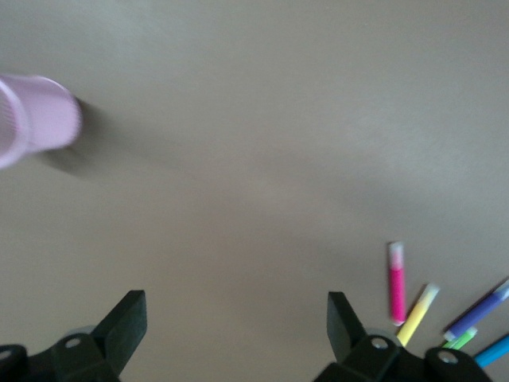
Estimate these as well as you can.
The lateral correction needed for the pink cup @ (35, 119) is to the left.
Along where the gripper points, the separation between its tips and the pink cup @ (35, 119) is 0.134 metres.
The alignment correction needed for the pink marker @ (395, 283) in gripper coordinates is 0.207 metres to the right and 0.088 metres down.
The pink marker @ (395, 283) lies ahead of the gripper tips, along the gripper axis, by 0.264 metres.
